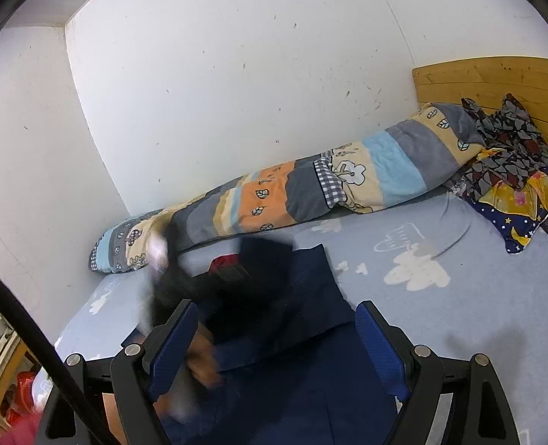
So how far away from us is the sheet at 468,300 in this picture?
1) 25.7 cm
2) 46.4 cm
1)
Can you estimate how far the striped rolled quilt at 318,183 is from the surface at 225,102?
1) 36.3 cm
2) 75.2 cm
2)
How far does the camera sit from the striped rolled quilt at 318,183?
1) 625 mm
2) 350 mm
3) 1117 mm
1)
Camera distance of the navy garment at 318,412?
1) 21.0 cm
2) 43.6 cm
1)
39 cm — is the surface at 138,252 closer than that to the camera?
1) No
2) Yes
1)
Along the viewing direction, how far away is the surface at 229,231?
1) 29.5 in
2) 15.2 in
1)
